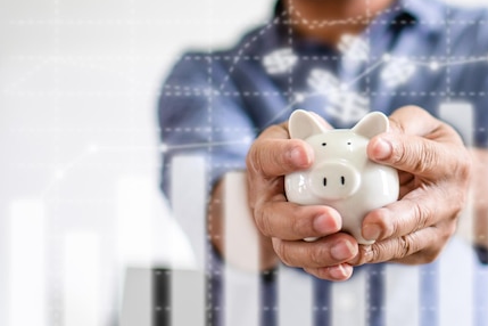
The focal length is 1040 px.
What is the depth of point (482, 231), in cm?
99.6
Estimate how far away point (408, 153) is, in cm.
69.6
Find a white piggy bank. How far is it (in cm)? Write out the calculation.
Pixel: (341, 170)
Endpoints: (303, 109), (372, 242)
Apparent size = √((372 - 303)² + (242 - 109)²) = 150 px
Physical size ≈ 9.8 cm
Depth = focal length × physical size / apparent size = 1040 × 9.8 / 150 = 67.9 cm
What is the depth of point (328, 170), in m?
0.670
